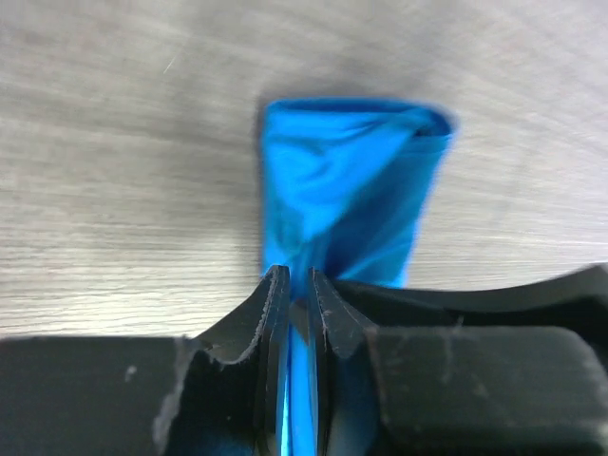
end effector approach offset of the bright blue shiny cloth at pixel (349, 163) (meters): 0.05
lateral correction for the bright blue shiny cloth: right
